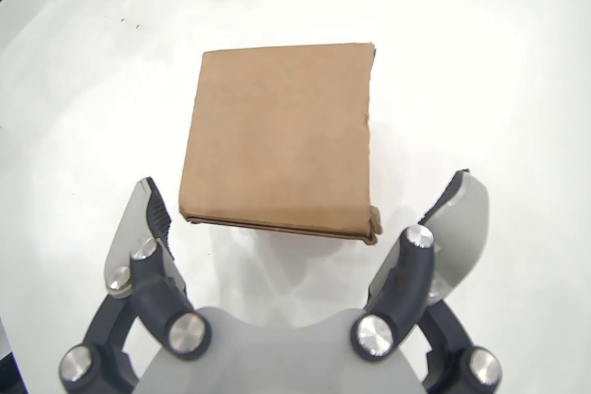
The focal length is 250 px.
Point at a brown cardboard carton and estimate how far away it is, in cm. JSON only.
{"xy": [278, 148], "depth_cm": 10.2}
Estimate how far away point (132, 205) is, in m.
0.102
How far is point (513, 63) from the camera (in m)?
0.175
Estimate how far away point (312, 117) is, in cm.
10.3
